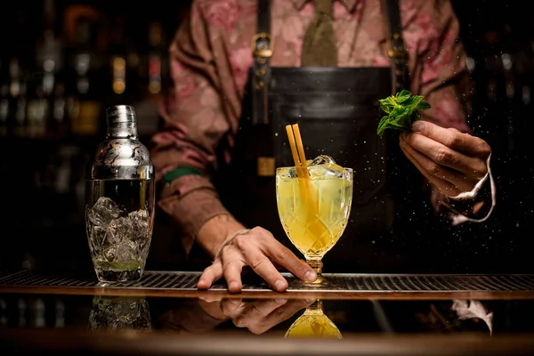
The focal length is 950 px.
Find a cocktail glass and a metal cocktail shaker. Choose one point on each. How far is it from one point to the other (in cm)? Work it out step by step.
Cocktail glass: at (315, 208), depth ≈ 126.8 cm
Metal cocktail shaker: at (119, 199), depth ≈ 124.5 cm
Offset in the image plane ≈ 25.8 cm
Depth offset = 126.8 − 124.5 = 2.3 cm
Total distance = √(offset in the image plane² + depth offset²) = √(25.8² + 2.3²) = 25.9 cm
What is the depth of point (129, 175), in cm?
124.9
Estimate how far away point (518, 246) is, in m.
1.522
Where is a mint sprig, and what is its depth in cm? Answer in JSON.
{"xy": [400, 111], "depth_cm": 123.0}
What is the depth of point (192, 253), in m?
1.565
